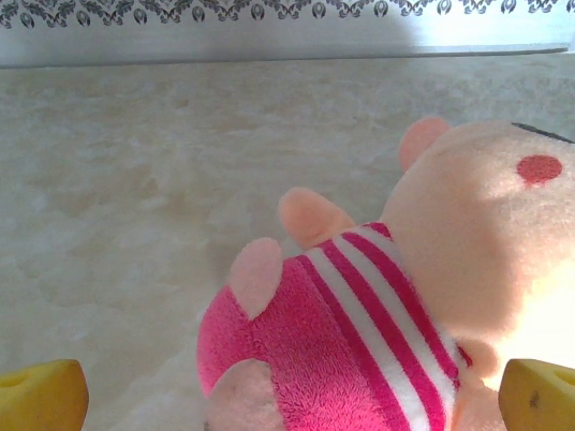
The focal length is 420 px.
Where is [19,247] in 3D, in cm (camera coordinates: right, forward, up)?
(-16.3, 25.7, -1.9)

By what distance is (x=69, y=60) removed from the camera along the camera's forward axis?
0.459 meters

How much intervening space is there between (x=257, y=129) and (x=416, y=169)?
0.195 metres

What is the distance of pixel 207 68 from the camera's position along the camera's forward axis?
424 millimetres

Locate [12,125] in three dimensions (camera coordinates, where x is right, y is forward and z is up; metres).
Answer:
(-0.237, 0.363, 0.077)

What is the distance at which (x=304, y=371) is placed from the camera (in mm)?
121

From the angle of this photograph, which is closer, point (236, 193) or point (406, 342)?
point (406, 342)

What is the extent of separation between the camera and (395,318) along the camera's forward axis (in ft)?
0.426

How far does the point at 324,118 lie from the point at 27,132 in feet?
0.817

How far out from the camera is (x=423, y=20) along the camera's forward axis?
412mm

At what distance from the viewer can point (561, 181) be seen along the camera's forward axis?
0.447 ft

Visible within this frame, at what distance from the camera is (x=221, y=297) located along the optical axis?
0.148 meters

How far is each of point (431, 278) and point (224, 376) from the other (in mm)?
71

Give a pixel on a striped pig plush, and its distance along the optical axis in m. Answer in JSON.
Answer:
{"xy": [378, 337], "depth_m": 0.126}

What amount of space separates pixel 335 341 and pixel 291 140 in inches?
8.69

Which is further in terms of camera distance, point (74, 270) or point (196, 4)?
point (196, 4)

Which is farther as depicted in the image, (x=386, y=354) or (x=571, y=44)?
(x=571, y=44)

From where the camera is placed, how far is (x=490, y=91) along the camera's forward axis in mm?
364
